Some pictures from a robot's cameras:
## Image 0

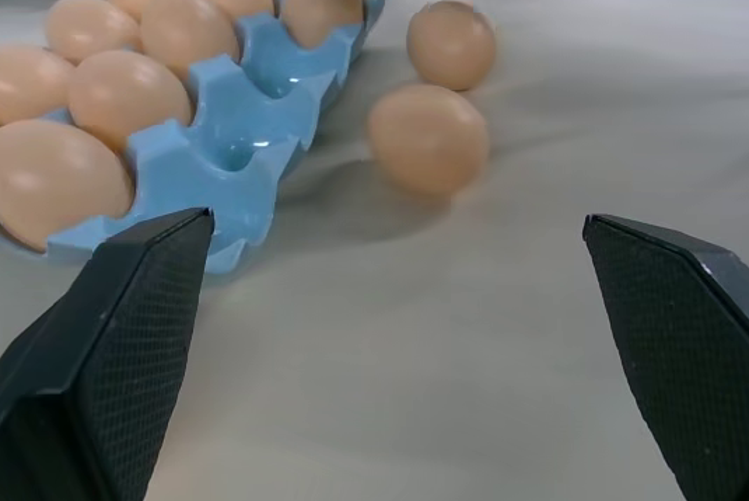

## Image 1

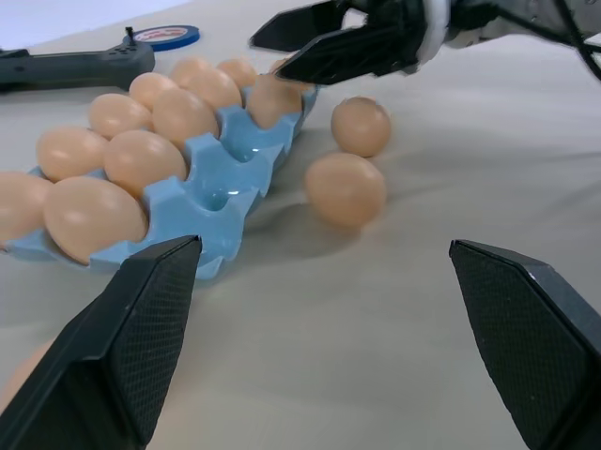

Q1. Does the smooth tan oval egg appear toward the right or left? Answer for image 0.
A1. left

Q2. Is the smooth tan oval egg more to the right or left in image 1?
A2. left

